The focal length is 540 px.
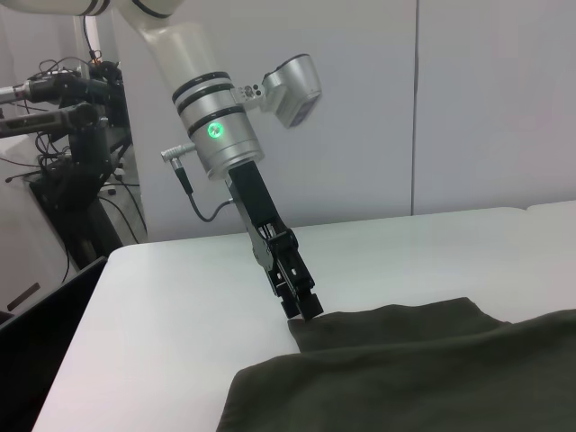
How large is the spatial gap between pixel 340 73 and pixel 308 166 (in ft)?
0.452

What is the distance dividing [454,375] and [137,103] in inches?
20.89

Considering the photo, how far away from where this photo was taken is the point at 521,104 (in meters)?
0.788

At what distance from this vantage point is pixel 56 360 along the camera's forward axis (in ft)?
2.095

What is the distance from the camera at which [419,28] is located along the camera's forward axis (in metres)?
0.736

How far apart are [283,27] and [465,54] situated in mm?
254

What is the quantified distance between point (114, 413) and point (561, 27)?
727 millimetres

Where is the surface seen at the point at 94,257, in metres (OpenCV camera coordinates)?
(-0.626, 0.125, 1.725)

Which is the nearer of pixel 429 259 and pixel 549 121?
pixel 429 259

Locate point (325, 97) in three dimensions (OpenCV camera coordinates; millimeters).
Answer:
(45, -168, 759)

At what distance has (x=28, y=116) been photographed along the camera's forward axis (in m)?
1.397

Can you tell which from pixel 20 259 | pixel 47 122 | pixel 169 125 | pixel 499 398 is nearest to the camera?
pixel 499 398

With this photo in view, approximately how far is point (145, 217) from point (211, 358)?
363 millimetres

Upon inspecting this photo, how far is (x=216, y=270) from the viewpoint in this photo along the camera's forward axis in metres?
0.658

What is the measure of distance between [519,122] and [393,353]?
1.630 ft

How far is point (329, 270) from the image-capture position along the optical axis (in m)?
0.642

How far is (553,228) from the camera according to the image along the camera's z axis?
72.9 centimetres

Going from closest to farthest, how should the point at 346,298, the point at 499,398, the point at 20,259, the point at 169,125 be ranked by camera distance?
the point at 499,398, the point at 346,298, the point at 169,125, the point at 20,259

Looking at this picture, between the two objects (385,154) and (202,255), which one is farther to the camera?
(385,154)

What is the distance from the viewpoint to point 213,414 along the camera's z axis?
16.43 inches

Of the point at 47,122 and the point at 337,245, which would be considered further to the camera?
the point at 47,122

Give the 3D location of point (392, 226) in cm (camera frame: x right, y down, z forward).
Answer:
(14.1, 1.2, 76.9)

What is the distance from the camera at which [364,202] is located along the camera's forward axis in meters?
0.828
